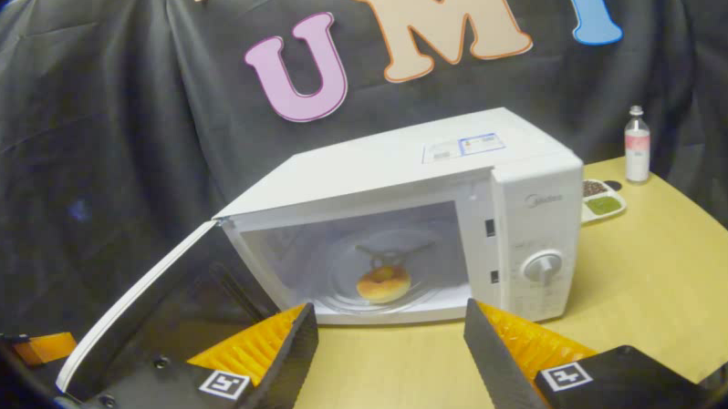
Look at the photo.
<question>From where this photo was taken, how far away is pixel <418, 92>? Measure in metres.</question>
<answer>about 0.626 m</answer>
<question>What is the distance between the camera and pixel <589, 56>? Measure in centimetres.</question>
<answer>about 45.5 cm</answer>
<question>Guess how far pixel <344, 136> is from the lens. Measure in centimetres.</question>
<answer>about 72.1 cm</answer>
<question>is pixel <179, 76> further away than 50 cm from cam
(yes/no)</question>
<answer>yes</answer>
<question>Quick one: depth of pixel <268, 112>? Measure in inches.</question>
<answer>about 28.3 in</answer>
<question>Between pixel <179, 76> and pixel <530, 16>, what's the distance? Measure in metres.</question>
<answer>about 0.994 m</answer>
